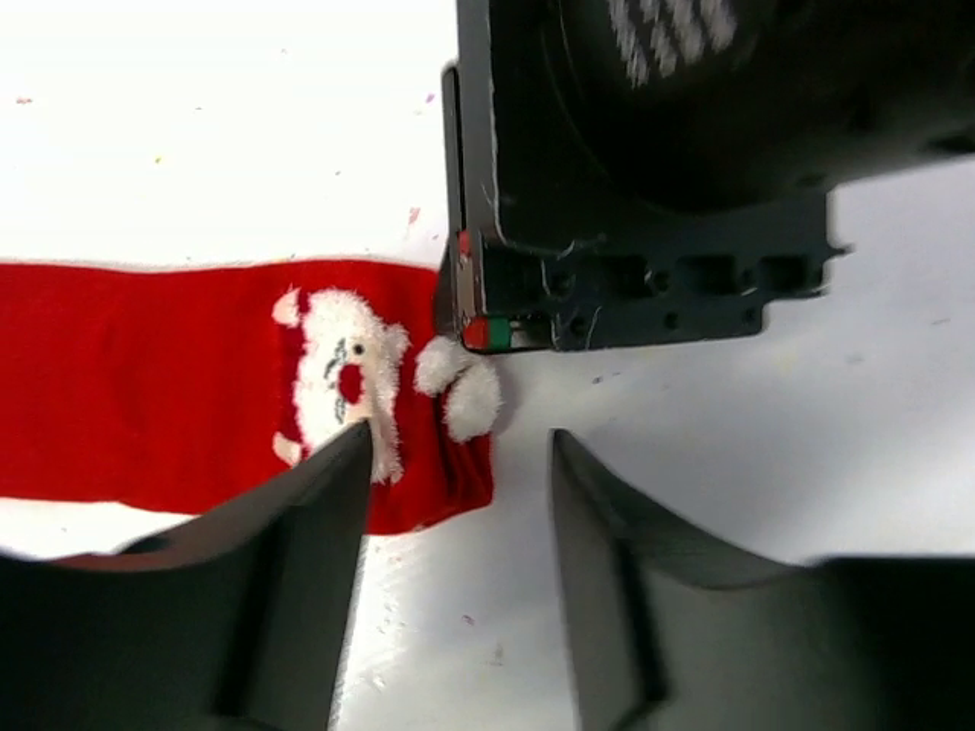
Is the red sock less than 20 centimetres from where the fingers end? Return a boolean.
Answer: true
